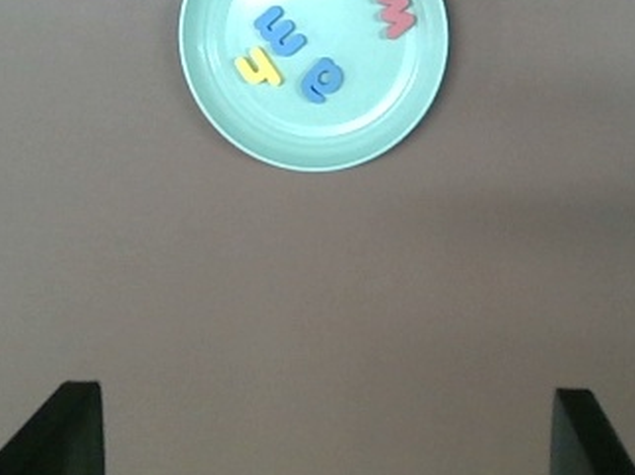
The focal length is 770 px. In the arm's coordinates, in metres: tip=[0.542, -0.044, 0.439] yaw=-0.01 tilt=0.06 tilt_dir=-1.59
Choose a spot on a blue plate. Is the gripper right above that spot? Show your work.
Blue plate: pixel (312, 28)
Where the gripper would land: (363, 133)
Error right in the picture ≈ -0.038 m
Error up in the picture ≈ 0.081 m
Picture right, in the arm's axes = (cos(yaw), sin(yaw)) = (cos(-0.01), sin(-0.01)) = (1.000, -0.010)
Picture up, in the arm's axes = (-sin(yaw), cos(yaw)) = (0.010, 1.000)
Move = error right × picture right + error up × picture up = -0.038 × (1.000, -0.010) + 0.081 × (0.010, 1.000) = (-0.037, 0.081) m
New position = tip + move = (0.542, -0.044) + (-0.037, 0.081) = (0.505, 0.037) m
Length of the move = √((-0.037)² + 0.081²) = 0.089 m
Lined up (within 0.02 m)? 0.089 ≥ 0.02, so no
